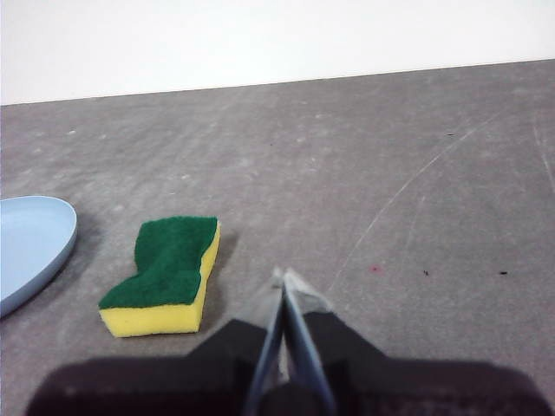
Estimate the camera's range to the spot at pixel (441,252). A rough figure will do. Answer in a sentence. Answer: Along the camera's viewing axis, the spot at pixel (441,252) is 31 centimetres out.
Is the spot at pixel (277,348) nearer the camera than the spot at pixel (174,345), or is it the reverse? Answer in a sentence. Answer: Of the spot at pixel (277,348) and the spot at pixel (174,345), the shallower in depth is the spot at pixel (277,348).
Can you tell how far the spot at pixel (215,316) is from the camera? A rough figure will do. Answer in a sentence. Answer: From the look of it, the spot at pixel (215,316) is 29 centimetres from the camera.
